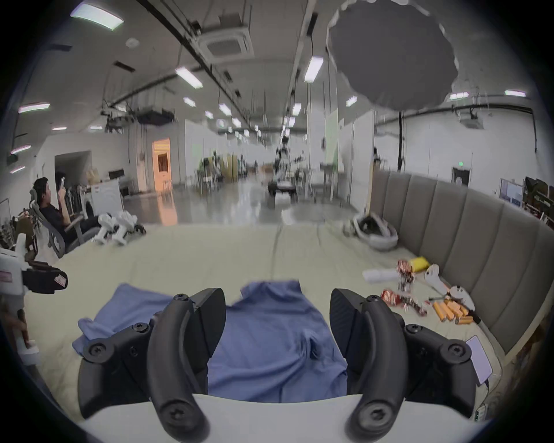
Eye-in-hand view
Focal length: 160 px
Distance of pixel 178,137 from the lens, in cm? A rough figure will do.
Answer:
553 cm
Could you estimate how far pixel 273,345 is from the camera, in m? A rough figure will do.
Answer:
0.29 m
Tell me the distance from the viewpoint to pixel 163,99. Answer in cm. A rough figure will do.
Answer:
435 cm
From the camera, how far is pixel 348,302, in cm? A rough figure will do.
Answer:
7 cm
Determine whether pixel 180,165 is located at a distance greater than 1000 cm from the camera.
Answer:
no
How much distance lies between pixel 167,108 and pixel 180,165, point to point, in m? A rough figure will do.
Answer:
2.78 m
